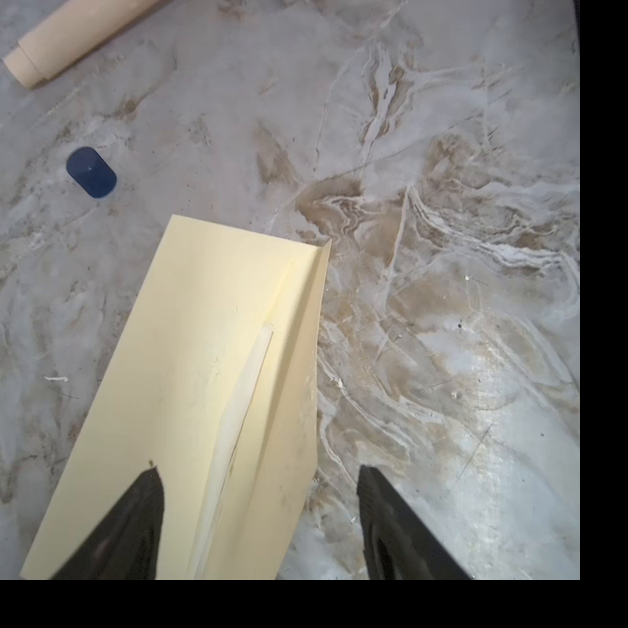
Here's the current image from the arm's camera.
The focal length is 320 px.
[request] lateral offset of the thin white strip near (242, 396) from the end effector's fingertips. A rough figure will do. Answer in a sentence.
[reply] The left-right offset of the thin white strip near (242, 396) with respect to the end effector is 1cm left.
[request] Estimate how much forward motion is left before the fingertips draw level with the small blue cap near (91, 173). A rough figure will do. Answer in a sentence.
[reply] In the gripper's forward direction, the gap from the tips to the small blue cap near (91, 173) measures 19cm.
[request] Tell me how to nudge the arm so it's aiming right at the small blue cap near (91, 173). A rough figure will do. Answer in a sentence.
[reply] The horizontal and vertical correction to target the small blue cap near (91, 173) is 12cm left and 6cm up.
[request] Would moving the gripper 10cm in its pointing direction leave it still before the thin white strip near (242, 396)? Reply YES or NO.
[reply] NO
